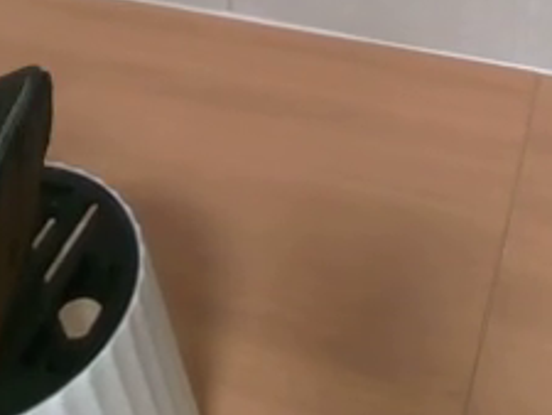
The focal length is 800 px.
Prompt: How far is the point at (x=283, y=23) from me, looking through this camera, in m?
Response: The camera depth at the point at (x=283, y=23) is 0.78 m.

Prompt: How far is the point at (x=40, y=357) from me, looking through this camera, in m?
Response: The camera depth at the point at (x=40, y=357) is 0.33 m.

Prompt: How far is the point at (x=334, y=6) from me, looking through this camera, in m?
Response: The camera depth at the point at (x=334, y=6) is 0.74 m.

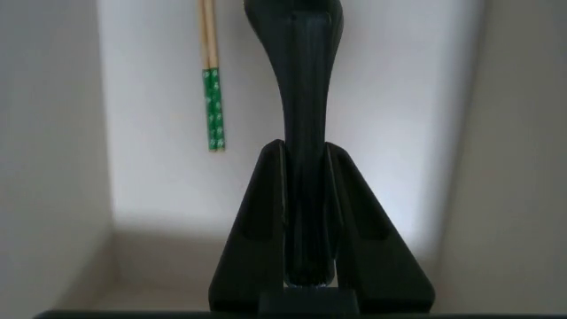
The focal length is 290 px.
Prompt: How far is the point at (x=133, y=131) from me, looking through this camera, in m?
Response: The camera depth at the point at (x=133, y=131) is 0.28 m.

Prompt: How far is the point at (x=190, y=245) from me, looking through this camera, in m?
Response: The camera depth at the point at (x=190, y=245) is 0.31 m.

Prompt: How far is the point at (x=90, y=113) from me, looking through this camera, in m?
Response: The camera depth at the point at (x=90, y=113) is 0.26 m.

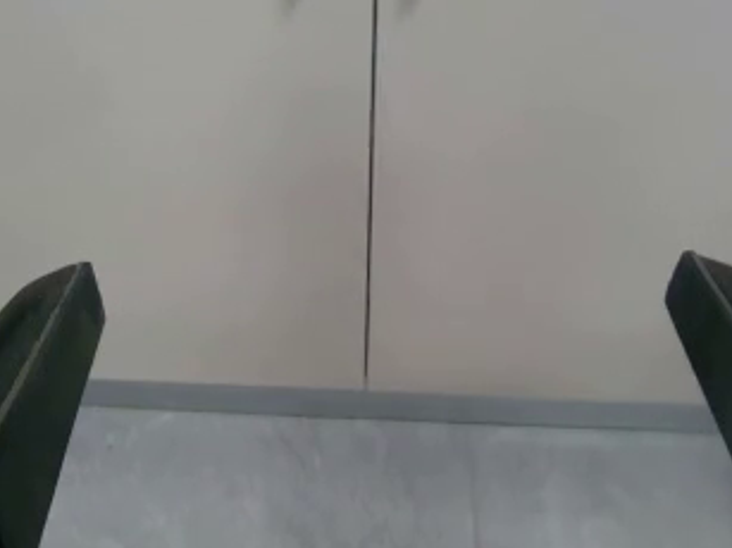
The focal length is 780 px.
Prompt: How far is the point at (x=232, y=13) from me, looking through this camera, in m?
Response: The camera depth at the point at (x=232, y=13) is 0.55 m.

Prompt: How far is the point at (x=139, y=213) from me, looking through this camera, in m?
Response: The camera depth at the point at (x=139, y=213) is 0.67 m.

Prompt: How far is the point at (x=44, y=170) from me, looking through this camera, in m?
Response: The camera depth at the point at (x=44, y=170) is 0.64 m.

